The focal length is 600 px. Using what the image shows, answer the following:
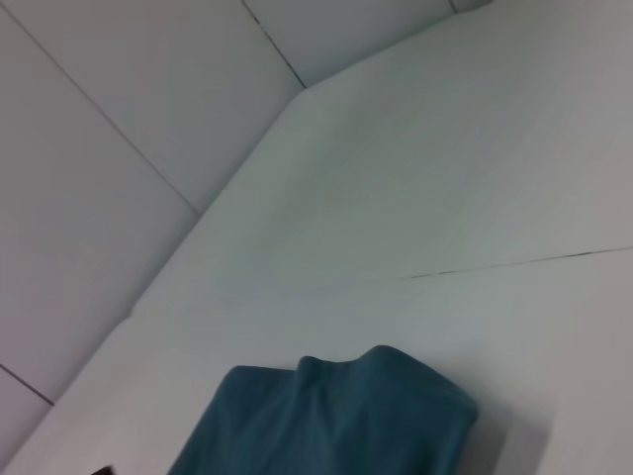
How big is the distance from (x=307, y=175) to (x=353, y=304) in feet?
1.164

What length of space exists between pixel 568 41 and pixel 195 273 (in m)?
0.563

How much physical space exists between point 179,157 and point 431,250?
630 mm

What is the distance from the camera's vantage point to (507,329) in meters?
0.410

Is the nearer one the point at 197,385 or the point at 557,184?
the point at 557,184

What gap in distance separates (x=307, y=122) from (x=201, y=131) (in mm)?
190

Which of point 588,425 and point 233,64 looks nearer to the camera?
point 588,425

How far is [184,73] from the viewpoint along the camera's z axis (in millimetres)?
1052

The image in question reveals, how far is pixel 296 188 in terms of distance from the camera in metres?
0.856

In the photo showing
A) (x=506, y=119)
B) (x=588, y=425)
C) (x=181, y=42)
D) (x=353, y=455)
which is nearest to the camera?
(x=588, y=425)

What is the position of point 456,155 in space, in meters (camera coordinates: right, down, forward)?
(0.141, -0.089, 0.631)

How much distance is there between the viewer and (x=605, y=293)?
0.380 m

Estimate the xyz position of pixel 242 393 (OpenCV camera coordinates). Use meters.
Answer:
(-0.072, 0.139, 0.545)

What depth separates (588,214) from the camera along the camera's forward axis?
0.443 m

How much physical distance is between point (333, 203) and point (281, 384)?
280 mm

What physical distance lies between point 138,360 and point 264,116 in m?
0.575

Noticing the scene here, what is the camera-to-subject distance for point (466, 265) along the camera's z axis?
0.487 meters

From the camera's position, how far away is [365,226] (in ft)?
2.114

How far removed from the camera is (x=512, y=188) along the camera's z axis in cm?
52.6

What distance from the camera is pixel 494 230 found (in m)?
0.498

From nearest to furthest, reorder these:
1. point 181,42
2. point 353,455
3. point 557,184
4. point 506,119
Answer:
point 353,455, point 557,184, point 506,119, point 181,42

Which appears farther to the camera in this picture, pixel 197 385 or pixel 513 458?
pixel 197 385

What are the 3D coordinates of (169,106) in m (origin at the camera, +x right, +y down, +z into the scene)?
(-0.260, -0.229, 1.029)
